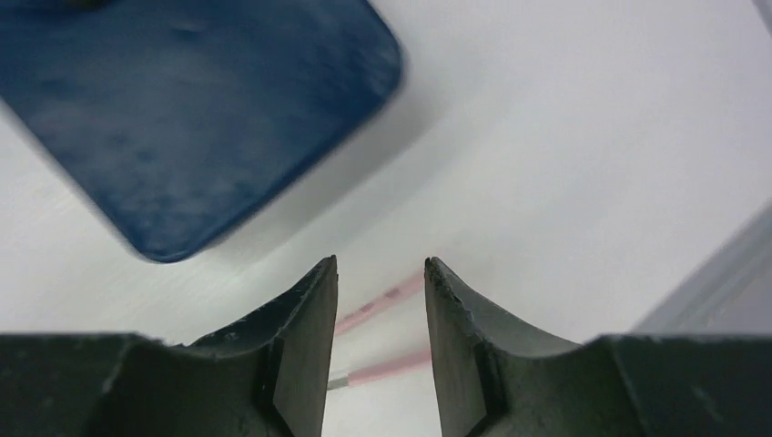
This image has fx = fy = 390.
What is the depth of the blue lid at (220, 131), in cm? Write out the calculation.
True size ≈ 16.1 cm
Opposite edges: (31, 131), (352, 131)
Size in the image = 352 - 31 = 321 px
Distance = focal length * true size / size in the image = 390 * 16.1 / 321 = 19.6 cm
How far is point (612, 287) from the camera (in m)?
0.332
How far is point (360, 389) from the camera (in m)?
0.294
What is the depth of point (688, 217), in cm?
34.4
